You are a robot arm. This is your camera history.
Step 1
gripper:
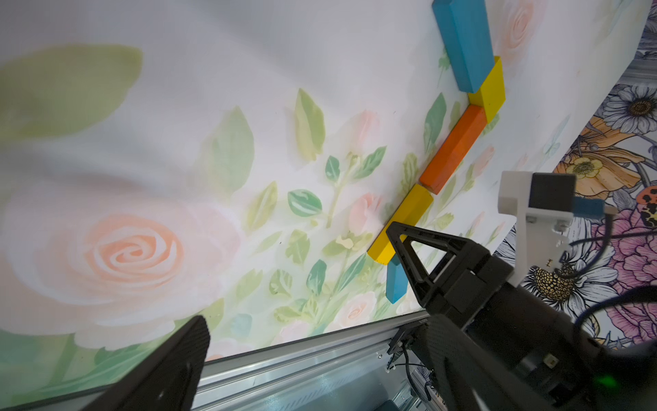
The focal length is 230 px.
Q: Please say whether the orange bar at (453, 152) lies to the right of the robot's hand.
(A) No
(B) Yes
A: B
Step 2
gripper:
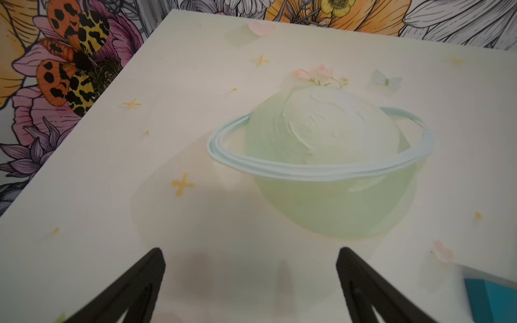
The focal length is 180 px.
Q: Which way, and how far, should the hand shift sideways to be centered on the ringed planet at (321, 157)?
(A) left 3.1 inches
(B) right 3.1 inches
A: B
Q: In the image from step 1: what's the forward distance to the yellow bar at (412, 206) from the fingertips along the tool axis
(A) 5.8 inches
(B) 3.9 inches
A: A
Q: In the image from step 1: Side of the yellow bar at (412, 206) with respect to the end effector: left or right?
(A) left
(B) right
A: B
